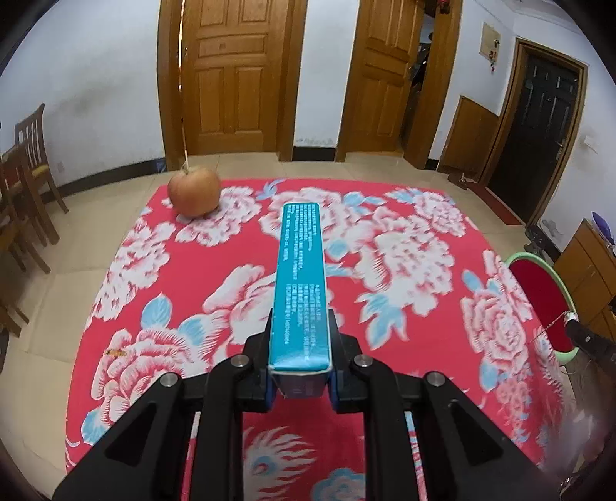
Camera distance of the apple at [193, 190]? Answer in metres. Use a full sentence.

The camera's distance to the apple at [193, 190] comes out to 0.25 m.

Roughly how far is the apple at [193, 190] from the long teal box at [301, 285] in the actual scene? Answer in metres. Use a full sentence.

The 3D distance between the apple at [193, 190] and the long teal box at [301, 285] comes to 0.22 m.

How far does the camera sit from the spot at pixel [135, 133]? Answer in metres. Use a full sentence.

The camera is separated from the spot at pixel [135, 133] by 1.23 m.

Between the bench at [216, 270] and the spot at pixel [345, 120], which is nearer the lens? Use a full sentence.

Of the spot at pixel [345, 120] and the bench at [216, 270], the camera is closer to the bench at [216, 270].

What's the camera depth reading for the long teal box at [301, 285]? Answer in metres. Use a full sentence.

From where the picture was taken, the long teal box at [301, 285] is about 0.09 m away.

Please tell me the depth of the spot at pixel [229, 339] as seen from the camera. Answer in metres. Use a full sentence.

The z-distance from the camera to the spot at pixel [229, 339] is 0.18 m.

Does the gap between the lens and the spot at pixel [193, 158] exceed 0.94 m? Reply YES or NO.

YES

